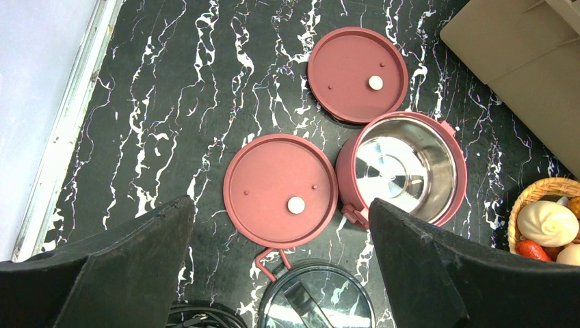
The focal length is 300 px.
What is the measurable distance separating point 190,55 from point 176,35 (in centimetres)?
3.5

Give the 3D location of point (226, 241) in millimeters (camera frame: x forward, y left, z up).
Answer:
(365, 72, -92)

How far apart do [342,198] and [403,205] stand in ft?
0.294

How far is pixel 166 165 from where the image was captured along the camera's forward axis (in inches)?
14.54

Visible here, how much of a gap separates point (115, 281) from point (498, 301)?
0.094m

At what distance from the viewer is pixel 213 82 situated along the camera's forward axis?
39.4cm

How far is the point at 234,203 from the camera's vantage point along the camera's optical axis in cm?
37.1

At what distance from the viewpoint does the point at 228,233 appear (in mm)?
367

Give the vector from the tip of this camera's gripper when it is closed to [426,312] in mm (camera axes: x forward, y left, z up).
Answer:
(-59, -46, -27)

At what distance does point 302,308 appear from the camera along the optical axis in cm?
35.4

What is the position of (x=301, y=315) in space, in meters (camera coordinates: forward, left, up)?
(0.354, -0.020, -0.179)

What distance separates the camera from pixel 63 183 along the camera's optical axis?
1.145ft

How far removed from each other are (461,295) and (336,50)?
0.405 meters

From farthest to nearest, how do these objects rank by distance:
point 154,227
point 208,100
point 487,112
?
1. point 487,112
2. point 208,100
3. point 154,227

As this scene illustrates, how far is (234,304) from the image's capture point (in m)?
0.355

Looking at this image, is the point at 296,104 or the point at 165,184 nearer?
the point at 165,184

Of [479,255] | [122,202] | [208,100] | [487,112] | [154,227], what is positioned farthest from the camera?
[487,112]

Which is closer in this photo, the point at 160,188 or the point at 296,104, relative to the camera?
the point at 160,188

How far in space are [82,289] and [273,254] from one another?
315 millimetres

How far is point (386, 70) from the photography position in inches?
16.87

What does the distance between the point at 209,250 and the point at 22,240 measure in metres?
0.210

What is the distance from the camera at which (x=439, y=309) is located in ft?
0.272

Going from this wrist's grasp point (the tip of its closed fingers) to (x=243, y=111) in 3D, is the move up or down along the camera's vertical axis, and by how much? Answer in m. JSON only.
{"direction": "up", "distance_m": 0.092}

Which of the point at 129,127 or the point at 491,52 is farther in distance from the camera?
the point at 491,52

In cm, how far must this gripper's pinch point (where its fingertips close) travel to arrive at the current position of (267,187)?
23.2

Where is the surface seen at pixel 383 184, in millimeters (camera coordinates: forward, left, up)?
(404, -135, -25)

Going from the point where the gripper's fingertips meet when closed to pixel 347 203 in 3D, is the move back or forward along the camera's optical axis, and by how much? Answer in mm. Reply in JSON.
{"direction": "forward", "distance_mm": 213}
